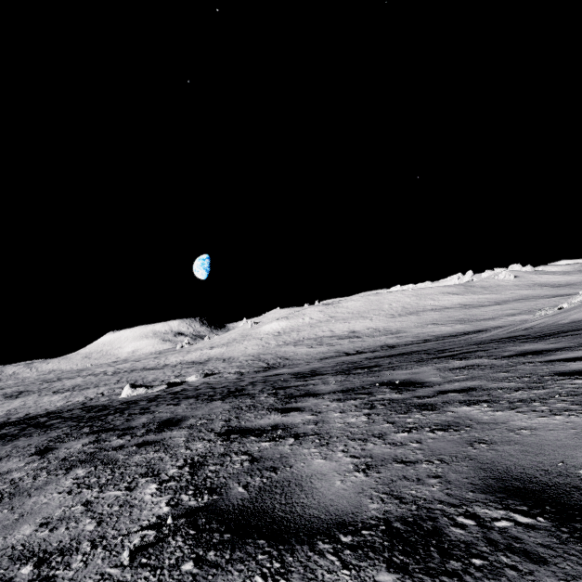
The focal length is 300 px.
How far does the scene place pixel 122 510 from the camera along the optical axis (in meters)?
2.02

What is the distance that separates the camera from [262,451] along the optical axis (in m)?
2.74

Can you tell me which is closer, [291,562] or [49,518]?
[291,562]

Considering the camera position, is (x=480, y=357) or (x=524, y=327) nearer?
(x=480, y=357)

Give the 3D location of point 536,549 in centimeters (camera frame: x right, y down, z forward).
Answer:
(88, 93, 106)

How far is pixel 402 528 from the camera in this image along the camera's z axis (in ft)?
4.27

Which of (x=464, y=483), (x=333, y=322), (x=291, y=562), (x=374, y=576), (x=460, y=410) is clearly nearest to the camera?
(x=374, y=576)

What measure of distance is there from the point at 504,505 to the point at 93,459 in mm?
4275

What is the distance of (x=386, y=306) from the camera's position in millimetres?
70815

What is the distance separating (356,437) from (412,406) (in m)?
1.08

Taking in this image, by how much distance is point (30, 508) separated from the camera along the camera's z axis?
7.87 feet

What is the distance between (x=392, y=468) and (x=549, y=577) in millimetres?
1015

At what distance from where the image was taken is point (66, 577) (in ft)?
4.58

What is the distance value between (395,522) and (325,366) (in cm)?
1383

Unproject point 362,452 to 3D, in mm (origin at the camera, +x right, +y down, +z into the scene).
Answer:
(548, 1251, 2267)

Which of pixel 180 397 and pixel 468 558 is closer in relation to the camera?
pixel 468 558

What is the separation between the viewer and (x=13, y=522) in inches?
85.7

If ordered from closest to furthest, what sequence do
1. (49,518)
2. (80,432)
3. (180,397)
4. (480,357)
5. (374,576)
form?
(374,576)
(49,518)
(480,357)
(80,432)
(180,397)

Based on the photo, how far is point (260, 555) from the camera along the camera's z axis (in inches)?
51.1

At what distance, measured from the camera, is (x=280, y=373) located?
16.0 meters

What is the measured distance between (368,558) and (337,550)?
0.14 m

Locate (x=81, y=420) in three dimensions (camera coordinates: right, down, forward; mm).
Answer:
(-6654, 4132, 9349)

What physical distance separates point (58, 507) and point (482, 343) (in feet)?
31.3
